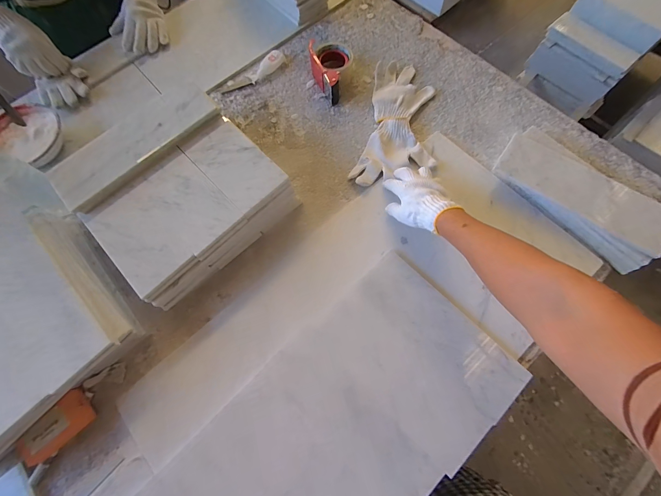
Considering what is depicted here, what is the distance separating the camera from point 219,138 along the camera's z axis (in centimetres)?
53.7

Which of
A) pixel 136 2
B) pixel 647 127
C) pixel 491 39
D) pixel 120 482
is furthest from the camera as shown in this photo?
pixel 491 39

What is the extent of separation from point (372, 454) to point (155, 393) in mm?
366

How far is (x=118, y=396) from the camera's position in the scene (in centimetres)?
49.4

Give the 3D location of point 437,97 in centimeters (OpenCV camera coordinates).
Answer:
(24.4, -34.3, 67.3)

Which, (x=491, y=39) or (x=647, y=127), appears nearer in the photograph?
(x=647, y=127)

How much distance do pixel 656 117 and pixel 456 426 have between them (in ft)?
4.937

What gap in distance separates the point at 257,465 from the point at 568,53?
5.248ft

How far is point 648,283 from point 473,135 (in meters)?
1.402

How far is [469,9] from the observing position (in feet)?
5.747

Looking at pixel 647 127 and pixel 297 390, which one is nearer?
pixel 297 390

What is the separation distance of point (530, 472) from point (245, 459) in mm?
1251

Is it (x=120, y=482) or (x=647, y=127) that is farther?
(x=647, y=127)

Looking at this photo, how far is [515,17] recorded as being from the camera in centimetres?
176.7

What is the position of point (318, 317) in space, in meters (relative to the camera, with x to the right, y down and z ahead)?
(-0.020, 0.119, 0.511)

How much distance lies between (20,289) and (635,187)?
1128mm

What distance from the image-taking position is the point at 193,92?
543 mm

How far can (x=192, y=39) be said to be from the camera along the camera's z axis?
28.82 inches

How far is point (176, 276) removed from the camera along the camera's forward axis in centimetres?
47.2

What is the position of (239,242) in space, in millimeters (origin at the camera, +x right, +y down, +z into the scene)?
(-163, -10, 528)

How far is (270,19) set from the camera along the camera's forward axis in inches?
30.16

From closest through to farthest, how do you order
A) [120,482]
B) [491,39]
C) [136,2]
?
[120,482] < [136,2] < [491,39]

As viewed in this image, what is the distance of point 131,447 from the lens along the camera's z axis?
0.475m
